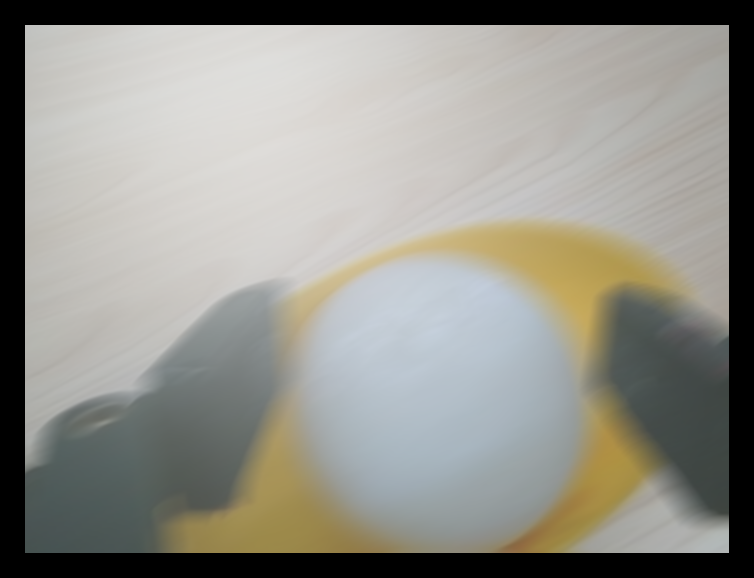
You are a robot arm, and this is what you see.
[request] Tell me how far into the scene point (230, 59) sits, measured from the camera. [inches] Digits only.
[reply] 9.4
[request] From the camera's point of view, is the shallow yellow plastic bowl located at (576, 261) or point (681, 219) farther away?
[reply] point (681, 219)
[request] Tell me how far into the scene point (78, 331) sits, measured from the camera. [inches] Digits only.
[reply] 6.7
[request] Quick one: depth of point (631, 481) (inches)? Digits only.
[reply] 3.2
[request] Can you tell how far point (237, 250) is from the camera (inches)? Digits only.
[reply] 7.3
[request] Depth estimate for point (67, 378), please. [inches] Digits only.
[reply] 6.4
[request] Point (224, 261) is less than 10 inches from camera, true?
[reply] Yes
